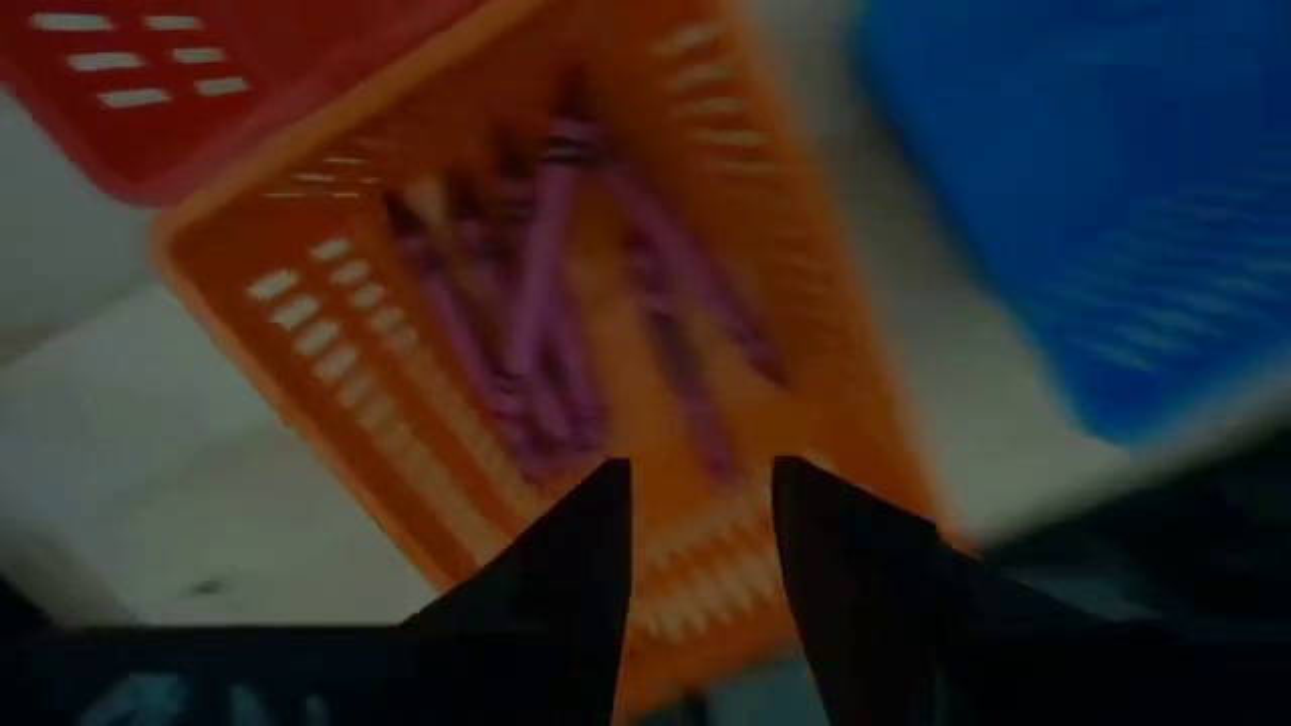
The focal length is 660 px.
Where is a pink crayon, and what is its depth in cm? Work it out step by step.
Location: (424, 259)
Opposite edges: (387, 194), (540, 476)
Apparent size = √((540 − 387)² + (476 − 194)²) = 321 px
Actual size ≈ 8.9 cm
Depth = focal length × actual size / apparent size = 660 × 8.9 / 321 = 18.3 cm
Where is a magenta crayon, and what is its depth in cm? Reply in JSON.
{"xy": [652, 285], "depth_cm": 17.8}
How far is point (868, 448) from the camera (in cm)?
16.1
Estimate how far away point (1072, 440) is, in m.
0.211
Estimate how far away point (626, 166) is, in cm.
16.3
